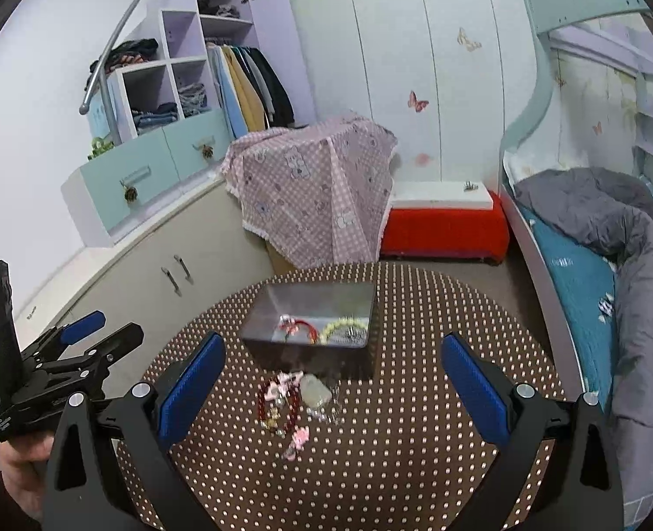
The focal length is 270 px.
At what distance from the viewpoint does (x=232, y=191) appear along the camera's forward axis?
1033 mm

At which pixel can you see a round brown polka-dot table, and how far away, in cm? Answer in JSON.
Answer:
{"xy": [420, 412], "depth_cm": 23.0}

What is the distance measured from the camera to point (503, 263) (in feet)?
4.310

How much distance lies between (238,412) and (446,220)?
4.203 feet

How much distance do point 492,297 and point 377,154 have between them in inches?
35.81

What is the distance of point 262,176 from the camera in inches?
40.25

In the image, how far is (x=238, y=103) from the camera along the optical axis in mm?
1034

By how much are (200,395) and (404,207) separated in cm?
138.6

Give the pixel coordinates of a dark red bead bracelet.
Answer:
(292, 400)

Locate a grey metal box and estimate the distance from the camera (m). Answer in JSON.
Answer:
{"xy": [311, 324], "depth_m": 0.354}

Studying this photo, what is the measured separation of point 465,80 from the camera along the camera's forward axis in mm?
1055

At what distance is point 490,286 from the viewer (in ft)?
3.969

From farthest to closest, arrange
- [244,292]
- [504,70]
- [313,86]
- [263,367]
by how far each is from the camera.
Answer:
[313,86] → [504,70] → [244,292] → [263,367]

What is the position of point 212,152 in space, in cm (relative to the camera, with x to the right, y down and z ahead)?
(-49.4, -48.6, 102.0)

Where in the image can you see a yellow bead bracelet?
(344, 324)

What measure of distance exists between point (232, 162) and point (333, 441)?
105.9 cm

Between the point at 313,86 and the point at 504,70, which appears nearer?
the point at 504,70

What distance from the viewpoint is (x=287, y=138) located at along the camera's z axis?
1.035 metres

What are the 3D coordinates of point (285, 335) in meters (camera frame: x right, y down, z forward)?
(-0.055, 0.092, 0.347)

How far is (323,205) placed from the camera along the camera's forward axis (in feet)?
3.230

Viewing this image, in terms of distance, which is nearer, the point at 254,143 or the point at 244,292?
the point at 244,292
